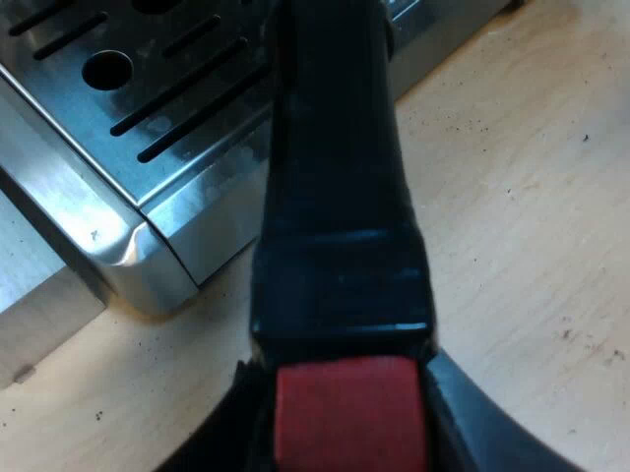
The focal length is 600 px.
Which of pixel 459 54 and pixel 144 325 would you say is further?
pixel 459 54

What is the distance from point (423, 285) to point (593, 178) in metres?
0.24

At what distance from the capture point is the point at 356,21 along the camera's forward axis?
114 millimetres

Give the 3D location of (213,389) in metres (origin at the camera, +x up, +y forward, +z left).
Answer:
(-0.057, 0.243, 0.045)

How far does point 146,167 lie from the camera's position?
0.22m

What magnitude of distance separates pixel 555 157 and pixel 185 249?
0.621 ft

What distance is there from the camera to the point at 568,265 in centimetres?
27.6

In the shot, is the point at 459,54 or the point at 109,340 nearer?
the point at 109,340

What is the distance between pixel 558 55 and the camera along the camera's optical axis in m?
0.33

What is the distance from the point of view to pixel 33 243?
21.0 cm

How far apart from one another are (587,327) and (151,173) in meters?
0.19

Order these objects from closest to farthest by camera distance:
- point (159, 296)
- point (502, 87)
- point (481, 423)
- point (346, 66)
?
point (481, 423)
point (346, 66)
point (159, 296)
point (502, 87)

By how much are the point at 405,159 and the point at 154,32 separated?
0.417 ft

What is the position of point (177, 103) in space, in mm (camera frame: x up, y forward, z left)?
(57, 231, 56)

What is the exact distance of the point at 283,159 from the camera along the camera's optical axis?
9.8 cm

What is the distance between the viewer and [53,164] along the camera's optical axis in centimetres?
21.8

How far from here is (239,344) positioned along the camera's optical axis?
251 mm

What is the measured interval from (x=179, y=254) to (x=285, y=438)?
15.1cm

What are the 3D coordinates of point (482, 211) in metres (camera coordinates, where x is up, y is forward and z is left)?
(0.019, 0.284, -0.076)

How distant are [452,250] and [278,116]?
0.18m

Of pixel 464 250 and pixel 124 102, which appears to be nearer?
pixel 124 102

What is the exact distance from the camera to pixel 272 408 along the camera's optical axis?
91mm

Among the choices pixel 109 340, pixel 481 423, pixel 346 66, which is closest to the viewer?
pixel 481 423
